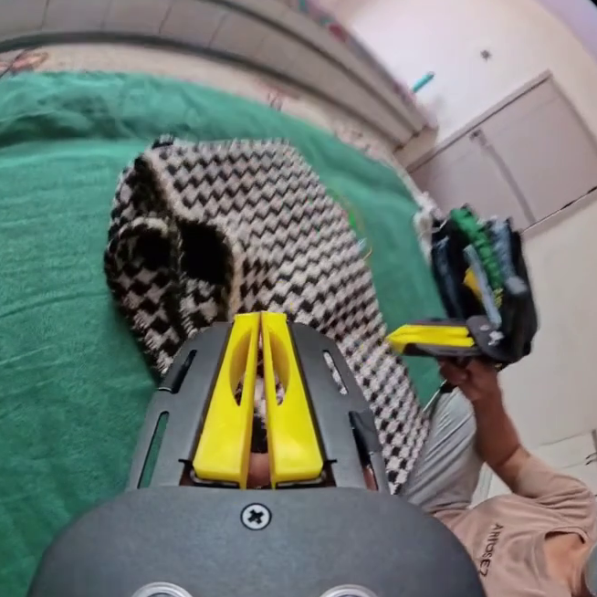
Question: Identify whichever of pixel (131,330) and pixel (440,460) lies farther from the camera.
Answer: Pixel (440,460).

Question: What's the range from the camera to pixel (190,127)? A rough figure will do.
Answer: 17 inches.

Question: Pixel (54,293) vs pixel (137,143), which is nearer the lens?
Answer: Pixel (54,293).

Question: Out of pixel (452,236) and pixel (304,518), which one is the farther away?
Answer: Pixel (452,236).

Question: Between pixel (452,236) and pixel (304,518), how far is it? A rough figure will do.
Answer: 43 inches.

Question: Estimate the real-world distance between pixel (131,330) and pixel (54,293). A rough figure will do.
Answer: 4 inches.

